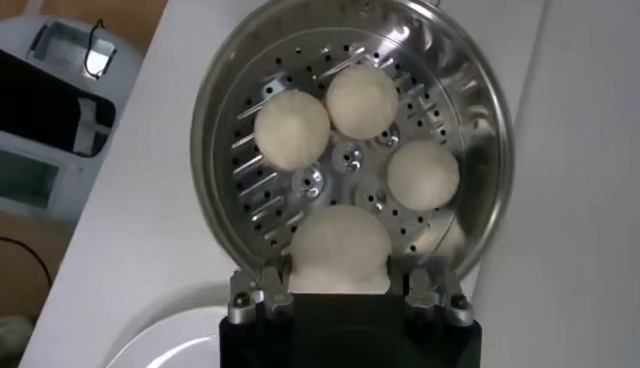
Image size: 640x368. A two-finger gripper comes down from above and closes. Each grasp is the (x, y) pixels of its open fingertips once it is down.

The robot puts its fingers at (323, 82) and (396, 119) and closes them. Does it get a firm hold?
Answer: Yes

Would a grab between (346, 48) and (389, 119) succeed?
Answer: No

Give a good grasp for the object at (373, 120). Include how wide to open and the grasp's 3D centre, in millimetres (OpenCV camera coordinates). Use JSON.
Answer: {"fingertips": [[280, 88], [328, 160]], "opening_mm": 88, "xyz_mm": [-20, -65, 342]}

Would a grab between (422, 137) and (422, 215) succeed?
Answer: Yes

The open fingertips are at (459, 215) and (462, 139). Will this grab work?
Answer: No

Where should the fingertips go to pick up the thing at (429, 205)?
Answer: [[413, 135], [425, 216]]

